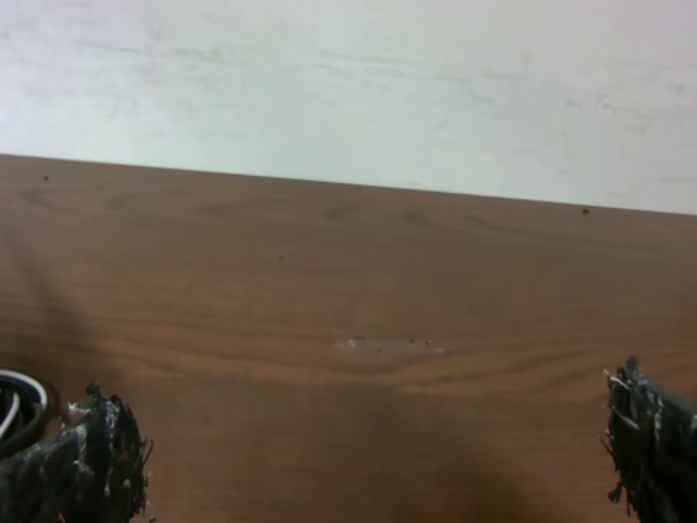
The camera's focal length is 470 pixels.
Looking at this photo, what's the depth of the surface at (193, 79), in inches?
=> 21.4 in
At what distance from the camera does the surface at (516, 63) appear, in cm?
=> 52.8 cm
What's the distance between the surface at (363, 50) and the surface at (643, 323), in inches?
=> 15.7 in
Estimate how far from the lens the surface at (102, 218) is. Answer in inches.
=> 19.0 in
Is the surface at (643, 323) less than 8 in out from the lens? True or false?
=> False
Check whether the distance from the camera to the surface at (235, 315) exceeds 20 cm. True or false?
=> True
